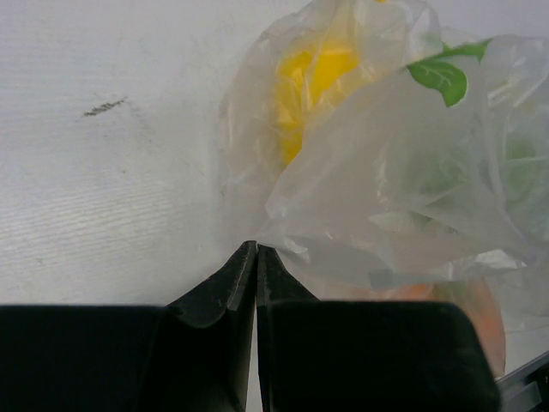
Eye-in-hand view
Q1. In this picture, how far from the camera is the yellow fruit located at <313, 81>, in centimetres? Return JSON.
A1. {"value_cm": 22.4}

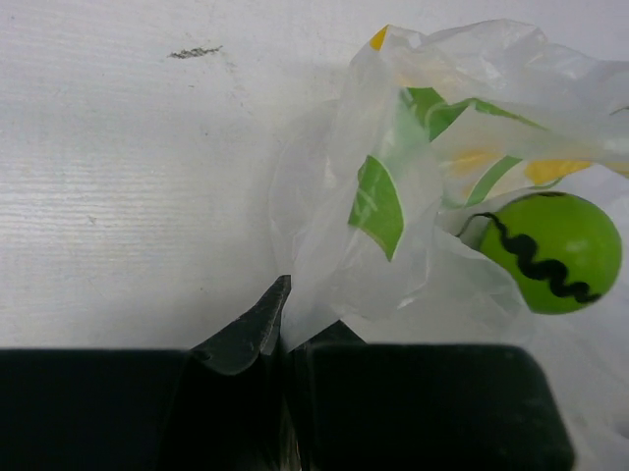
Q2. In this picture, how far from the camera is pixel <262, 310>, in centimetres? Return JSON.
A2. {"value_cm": 11.0}

